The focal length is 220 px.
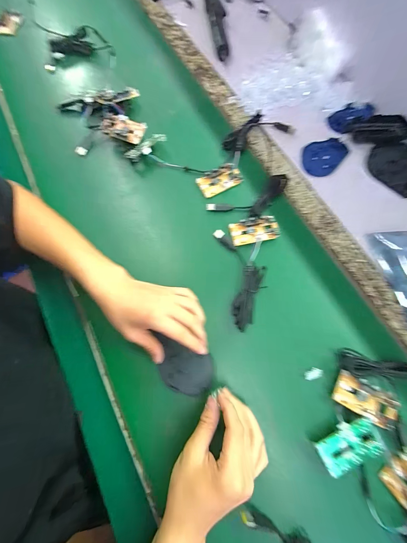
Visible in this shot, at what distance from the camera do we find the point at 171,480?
0.786ft

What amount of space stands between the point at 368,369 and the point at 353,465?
4.74 inches

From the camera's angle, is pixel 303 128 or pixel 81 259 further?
pixel 303 128

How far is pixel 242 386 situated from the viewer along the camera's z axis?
36.1 centimetres

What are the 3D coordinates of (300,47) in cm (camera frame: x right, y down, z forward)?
(22.3, -51.7, 51.5)

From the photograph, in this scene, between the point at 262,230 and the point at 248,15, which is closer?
the point at 262,230

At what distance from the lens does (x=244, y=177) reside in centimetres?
42.4

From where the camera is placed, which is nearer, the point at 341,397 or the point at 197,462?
the point at 197,462

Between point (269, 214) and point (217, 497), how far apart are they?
378 mm

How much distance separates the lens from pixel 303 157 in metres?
0.449

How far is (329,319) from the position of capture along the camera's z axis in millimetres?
348

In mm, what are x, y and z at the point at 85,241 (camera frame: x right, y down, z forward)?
(-180, -45, 340)

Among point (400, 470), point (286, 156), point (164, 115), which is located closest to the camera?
point (400, 470)

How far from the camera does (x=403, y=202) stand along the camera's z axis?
1.363ft

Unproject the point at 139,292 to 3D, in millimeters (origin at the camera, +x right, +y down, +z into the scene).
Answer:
(-88, 29, 305)

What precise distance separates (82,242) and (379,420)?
19.05 inches

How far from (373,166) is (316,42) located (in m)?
0.311

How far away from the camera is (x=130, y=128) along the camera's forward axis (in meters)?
0.440

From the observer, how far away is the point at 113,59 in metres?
0.505

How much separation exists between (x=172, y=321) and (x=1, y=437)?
0.624 ft

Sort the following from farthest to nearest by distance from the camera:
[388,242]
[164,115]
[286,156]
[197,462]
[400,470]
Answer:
[164,115] > [286,156] > [388,242] > [400,470] > [197,462]

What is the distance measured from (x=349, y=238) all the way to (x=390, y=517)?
378mm

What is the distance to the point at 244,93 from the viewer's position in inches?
19.31
